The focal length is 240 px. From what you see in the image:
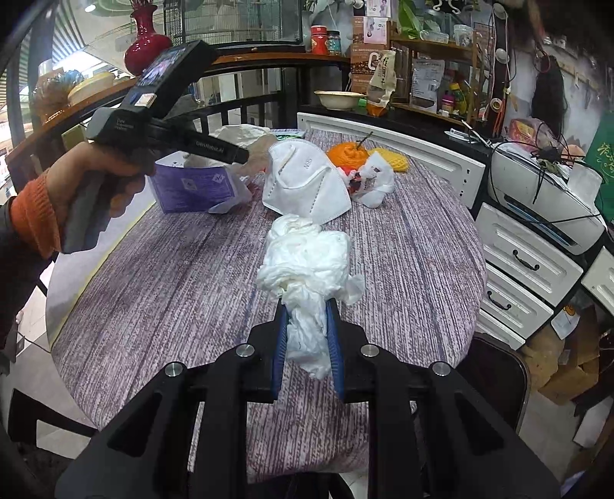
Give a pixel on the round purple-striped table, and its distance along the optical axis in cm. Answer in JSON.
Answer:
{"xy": [172, 276], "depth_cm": 22.8}

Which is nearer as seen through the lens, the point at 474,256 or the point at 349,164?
the point at 474,256

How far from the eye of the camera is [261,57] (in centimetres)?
68.1

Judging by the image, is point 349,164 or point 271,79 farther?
point 271,79

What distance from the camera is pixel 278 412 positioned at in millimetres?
133

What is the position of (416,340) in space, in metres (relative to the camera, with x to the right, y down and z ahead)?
(0.090, 0.076, 0.171)

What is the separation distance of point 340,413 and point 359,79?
3.934ft

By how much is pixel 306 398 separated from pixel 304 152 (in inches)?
10.34

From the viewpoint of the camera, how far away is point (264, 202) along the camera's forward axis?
0.946 ft

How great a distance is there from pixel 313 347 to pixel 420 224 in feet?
0.796

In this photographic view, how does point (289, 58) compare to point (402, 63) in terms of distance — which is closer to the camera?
point (402, 63)

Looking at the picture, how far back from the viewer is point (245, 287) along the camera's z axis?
0.219m

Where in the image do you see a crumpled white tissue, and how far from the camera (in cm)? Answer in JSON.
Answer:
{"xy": [307, 264], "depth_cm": 12.4}

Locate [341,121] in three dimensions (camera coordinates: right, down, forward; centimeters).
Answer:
(12.4, -47.4, 78.9)

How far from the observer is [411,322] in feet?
0.605

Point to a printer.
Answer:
(544, 191)

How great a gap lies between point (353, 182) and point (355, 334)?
0.850 feet

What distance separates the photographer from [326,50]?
83.6 cm

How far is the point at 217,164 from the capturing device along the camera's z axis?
0.246 meters

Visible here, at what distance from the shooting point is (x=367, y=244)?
0.863 feet
